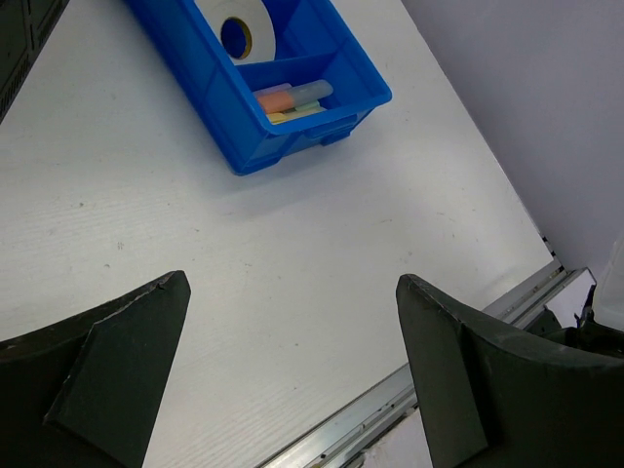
Operator: Need depth of the desk near (195, 253) from the camera.
1. 2892 mm
2. 693 mm
3. 339 mm
4. 1416 mm
Robot: 3
Operator: Is the point at (393, 49) less than 300 mm out from the lens?
1. No
2. Yes
Robot: 1
Operator: Tell me the distance from the viewpoint to the metal rail near (390, 400).
1. 188 mm
2. 799 mm
3. 387 mm
4. 1649 mm
Robot: 3
Operator: What's the distance from my viewpoint to the point at (595, 41)?
1. 1146 mm
2. 602 mm
3. 2183 mm
4. 4158 mm
Robot: 2
